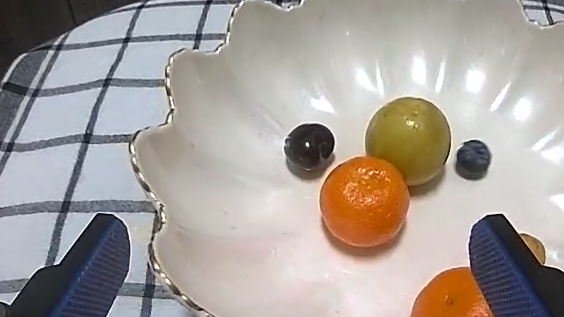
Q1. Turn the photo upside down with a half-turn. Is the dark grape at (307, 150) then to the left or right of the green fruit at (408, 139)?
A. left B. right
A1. B

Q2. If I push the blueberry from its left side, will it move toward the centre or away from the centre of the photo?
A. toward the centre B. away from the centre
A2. B

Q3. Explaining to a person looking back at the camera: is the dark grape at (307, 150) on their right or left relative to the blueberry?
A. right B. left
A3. A

